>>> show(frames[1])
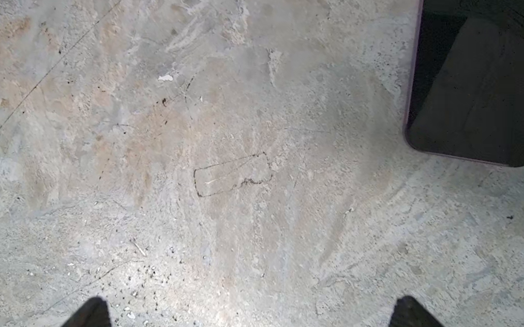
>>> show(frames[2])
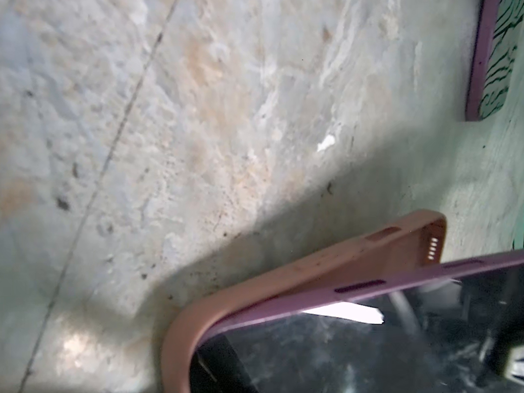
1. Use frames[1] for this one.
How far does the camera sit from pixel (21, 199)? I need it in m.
Looks like 0.269m.
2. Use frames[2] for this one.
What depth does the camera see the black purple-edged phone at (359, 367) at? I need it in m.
Around 0.105m.
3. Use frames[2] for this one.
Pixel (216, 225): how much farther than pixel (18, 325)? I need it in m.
It's 0.037m deeper.
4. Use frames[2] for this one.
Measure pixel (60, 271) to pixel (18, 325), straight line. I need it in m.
It's about 0.012m.
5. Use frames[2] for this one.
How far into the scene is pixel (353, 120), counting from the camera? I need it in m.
About 0.142m.
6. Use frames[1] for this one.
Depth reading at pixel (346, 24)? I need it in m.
Estimated at 0.227m.
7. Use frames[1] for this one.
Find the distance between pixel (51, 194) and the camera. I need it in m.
Its depth is about 0.265m.
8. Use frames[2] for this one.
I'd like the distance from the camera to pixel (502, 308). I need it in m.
That's 0.131m.
